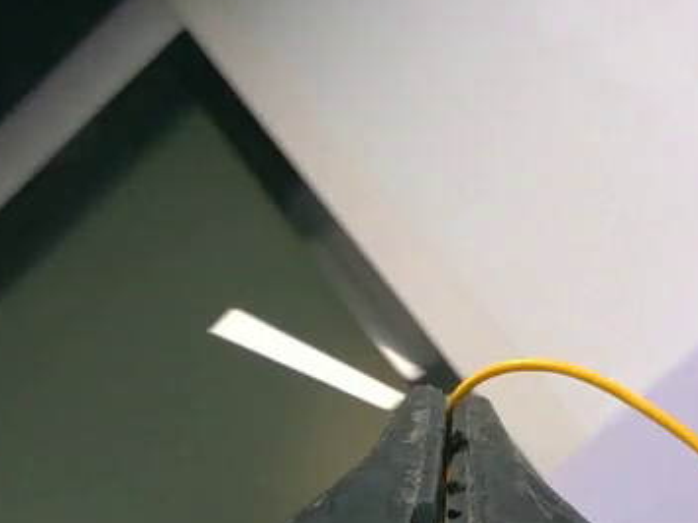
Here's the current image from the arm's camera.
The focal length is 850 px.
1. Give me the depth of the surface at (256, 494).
42.6 inches
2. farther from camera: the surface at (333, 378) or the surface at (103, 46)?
the surface at (103, 46)
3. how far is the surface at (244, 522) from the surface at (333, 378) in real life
8.3 inches
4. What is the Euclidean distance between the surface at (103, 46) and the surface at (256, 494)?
31.5 inches
